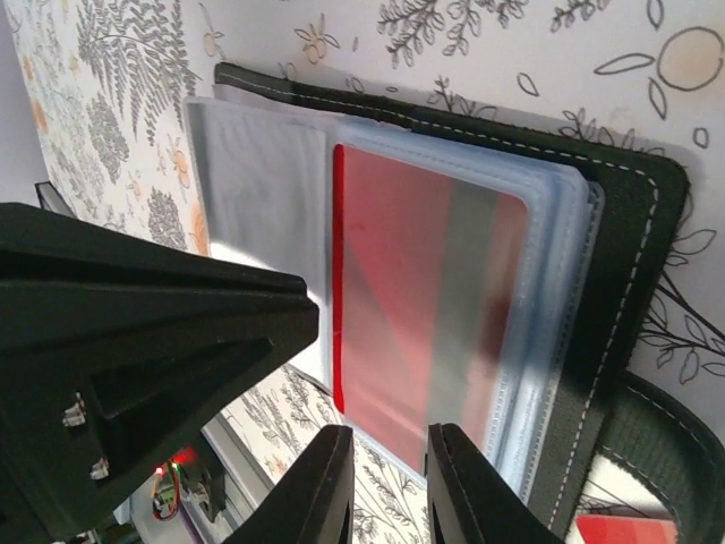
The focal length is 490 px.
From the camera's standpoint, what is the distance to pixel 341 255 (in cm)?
13.1

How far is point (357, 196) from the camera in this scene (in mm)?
119

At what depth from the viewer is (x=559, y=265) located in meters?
0.088

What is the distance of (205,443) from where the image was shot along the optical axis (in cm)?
33.2

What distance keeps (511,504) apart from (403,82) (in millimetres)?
93

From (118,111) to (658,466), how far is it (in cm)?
29.9

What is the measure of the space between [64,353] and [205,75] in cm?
13.1

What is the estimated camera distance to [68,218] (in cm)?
12.1

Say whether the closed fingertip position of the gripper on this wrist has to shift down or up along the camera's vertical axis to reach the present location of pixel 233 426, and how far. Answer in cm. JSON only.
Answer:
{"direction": "down", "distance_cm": 5.7}

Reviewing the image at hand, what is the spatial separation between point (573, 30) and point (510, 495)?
3.00 inches

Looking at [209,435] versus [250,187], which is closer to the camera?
[250,187]

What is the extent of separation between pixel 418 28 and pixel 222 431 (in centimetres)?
28.2

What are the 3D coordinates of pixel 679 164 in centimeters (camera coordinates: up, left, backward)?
(1.7, -5.1, -7.6)

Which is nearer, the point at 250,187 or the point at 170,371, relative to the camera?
the point at 170,371

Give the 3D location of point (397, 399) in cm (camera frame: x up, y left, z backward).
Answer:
(-3.5, -1.0, -13.2)

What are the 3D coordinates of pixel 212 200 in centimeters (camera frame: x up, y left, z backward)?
(2.6, 5.3, -17.6)

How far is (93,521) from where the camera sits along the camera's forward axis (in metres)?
0.122

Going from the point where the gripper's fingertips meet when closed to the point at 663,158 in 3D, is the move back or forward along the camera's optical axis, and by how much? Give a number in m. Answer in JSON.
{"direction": "back", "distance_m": 0.018}

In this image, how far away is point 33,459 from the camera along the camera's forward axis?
10.1 centimetres

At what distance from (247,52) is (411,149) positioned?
8.9 centimetres

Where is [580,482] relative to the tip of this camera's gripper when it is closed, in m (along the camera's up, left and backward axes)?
(-0.012, -0.041, -0.009)

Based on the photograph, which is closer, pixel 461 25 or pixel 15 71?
pixel 461 25

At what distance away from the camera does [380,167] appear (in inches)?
4.33

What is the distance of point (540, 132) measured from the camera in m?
0.092

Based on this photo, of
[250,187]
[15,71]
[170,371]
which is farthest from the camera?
[15,71]

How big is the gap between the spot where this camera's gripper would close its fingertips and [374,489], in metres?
0.101

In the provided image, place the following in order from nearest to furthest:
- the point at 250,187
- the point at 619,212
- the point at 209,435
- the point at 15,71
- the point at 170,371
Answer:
1. the point at 619,212
2. the point at 170,371
3. the point at 250,187
4. the point at 209,435
5. the point at 15,71
